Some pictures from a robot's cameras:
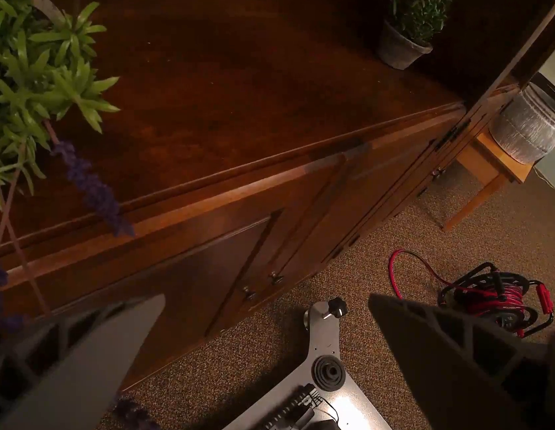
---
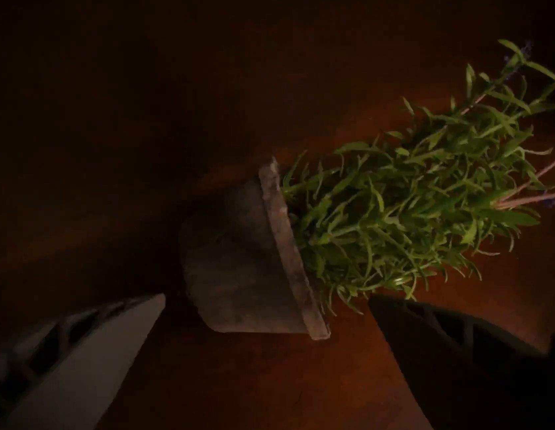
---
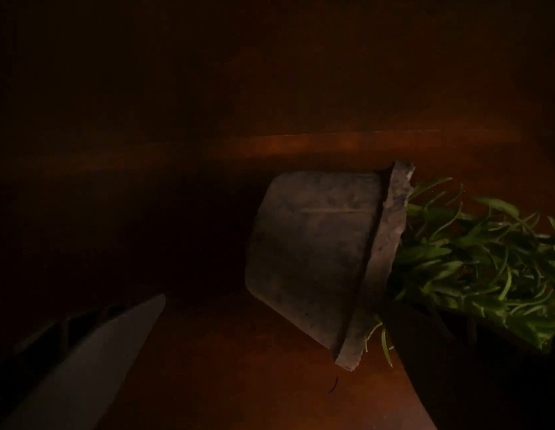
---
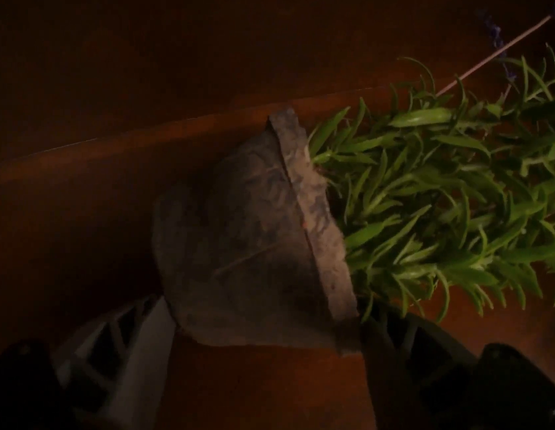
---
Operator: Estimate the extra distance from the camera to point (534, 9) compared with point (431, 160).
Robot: Around 17.2 cm deeper.
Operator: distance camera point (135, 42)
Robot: I'd estimate 16.4 cm.
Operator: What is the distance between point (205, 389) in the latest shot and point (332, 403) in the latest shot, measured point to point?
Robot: Roughly 5.8 cm in a straight line.
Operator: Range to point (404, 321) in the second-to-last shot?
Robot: Maybe 9.1 cm.
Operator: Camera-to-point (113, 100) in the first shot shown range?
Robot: Close to 26.5 cm.
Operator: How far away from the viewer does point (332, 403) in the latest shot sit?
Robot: 14.2 cm.
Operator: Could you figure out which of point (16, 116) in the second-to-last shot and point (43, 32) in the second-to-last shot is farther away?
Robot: That's point (16, 116) in the second-to-last shot.
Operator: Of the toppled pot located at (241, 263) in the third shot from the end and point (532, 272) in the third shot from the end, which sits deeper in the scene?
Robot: The more distant is point (532, 272) in the third shot from the end.
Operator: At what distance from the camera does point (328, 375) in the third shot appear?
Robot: Around 17.0 cm.
